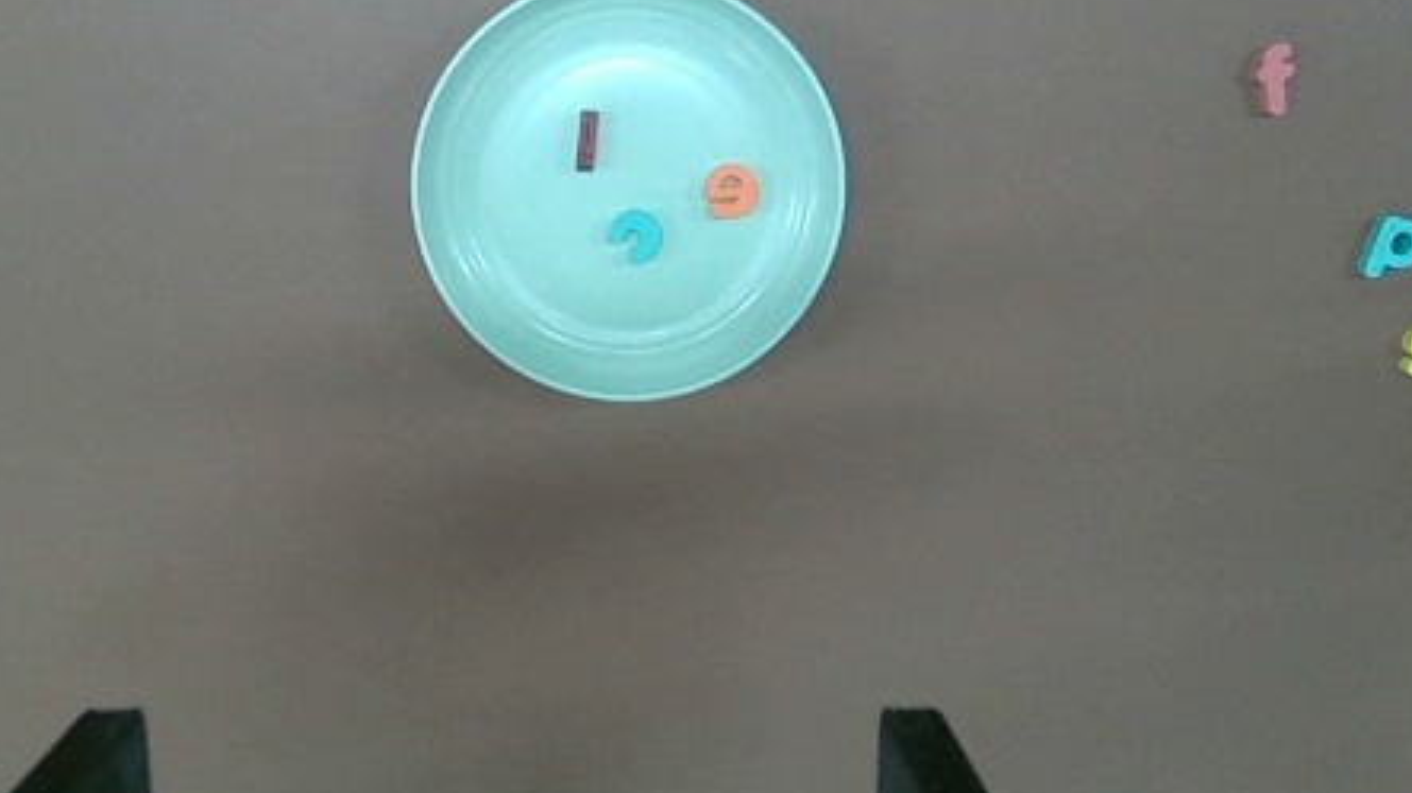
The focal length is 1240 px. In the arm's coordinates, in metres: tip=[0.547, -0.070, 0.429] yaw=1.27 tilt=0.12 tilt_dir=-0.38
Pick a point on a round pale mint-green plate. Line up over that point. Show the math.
Round pale mint-green plate: pixel (597, 278)
Going straight down, the gripper lands at: (583, 214)
Gap right in the image ≈ 0.007 m
Gap up in the image ≈ -0.031 m
Image right, in the arm's axes = (cos(yaw), sin(yaw)) = (cos(1.27), sin(1.27)) = (0.296, 0.955)
Image up, in the arm's axes = (-sin(yaw), cos(yaw)) = (-0.955, 0.296)
Move = gap right × image right + gap up × image up = 0.007 × (0.296, 0.955) + (-0.031) × (-0.955, 0.296) = (0.032, -0.002) m
Target = tip + move = (0.547, -0.070) + (0.032, -0.002) = (0.579, -0.072) m
Length of the move = √(0.032² + (-0.002)²) = 0.032 m
Lined up already (within 0.02 m)? 0.032 ≥ 0.02, so no
